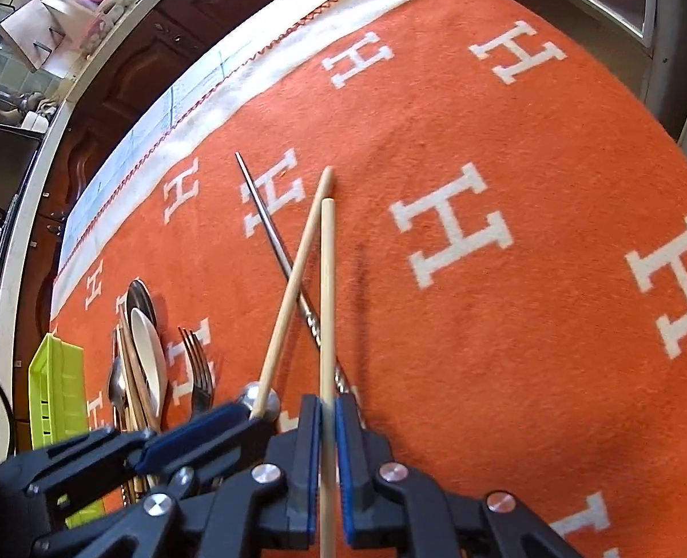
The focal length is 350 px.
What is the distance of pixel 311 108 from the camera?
8.47 inches

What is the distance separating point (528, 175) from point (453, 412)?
0.349ft

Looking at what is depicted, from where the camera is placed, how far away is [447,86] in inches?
6.66

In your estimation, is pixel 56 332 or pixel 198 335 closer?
pixel 198 335

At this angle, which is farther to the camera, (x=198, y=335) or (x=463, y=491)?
(x=198, y=335)

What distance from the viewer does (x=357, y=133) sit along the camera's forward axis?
0.189 metres

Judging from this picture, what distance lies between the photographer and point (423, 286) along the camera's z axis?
0.481ft

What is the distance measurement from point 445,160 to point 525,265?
0.210 ft

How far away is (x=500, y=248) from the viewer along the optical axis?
0.442 feet

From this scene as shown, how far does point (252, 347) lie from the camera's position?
0.183 metres

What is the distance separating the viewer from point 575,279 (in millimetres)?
116

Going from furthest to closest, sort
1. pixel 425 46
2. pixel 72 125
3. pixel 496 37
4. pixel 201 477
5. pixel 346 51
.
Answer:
pixel 72 125, pixel 346 51, pixel 425 46, pixel 496 37, pixel 201 477

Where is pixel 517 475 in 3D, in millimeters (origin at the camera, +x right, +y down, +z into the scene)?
(67, 72, 105)

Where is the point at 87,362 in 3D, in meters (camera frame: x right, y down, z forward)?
(-0.272, 0.083, 0.292)

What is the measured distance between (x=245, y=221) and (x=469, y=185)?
13.5 cm

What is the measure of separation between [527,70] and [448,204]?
9.8cm

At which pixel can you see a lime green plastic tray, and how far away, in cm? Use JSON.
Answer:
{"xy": [55, 388], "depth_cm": 25.1}

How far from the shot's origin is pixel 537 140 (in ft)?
0.450
